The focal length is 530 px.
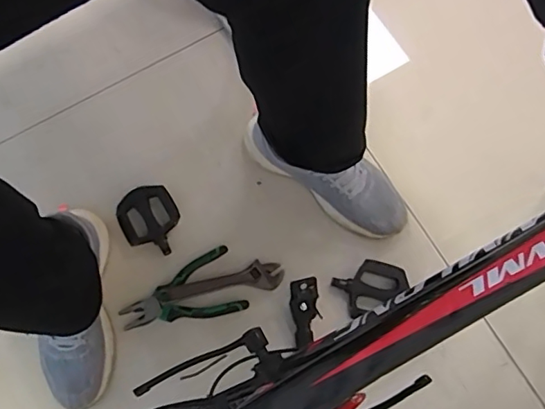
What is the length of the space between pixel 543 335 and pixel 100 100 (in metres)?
0.785

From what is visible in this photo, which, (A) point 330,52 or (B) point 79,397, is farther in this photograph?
(B) point 79,397

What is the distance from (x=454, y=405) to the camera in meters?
0.763

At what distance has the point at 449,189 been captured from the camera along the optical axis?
87.0cm

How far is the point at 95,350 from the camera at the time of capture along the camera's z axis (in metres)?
0.730

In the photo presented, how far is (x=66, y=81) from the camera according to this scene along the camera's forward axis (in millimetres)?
916

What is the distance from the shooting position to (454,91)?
83.0 cm

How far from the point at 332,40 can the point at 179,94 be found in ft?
1.505

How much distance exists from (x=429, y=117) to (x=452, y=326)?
536 mm

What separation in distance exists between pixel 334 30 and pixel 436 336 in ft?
0.896

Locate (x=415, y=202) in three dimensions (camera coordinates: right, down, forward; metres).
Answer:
(0.241, -0.004, 0.908)

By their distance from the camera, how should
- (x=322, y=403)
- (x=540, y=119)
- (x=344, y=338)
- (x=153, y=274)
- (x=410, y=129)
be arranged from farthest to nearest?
(x=410, y=129)
(x=153, y=274)
(x=540, y=119)
(x=344, y=338)
(x=322, y=403)

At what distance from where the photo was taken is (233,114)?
2.871 feet

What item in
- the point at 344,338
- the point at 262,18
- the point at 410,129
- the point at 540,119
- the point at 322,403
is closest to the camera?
the point at 322,403

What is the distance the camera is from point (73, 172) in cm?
84.5

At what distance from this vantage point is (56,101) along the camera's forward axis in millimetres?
910

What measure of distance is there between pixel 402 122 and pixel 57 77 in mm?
607

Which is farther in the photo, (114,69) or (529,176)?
(114,69)

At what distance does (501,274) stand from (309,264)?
42.6 cm

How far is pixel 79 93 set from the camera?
0.922 meters

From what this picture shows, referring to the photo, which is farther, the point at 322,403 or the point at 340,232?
the point at 340,232

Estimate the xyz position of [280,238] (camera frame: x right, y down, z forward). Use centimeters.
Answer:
(1.3, 5.3, 83.2)

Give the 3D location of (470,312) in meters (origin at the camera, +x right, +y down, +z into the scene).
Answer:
(0.149, 0.082, 0.408)
